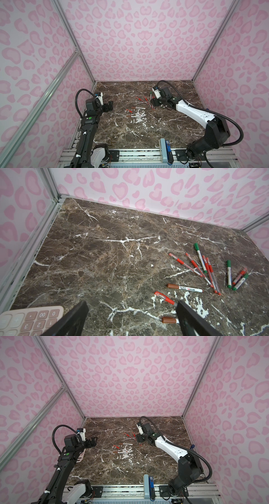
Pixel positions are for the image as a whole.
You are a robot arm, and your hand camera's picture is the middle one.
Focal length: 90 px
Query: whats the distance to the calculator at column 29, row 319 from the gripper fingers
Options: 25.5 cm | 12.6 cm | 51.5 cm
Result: 25.5 cm
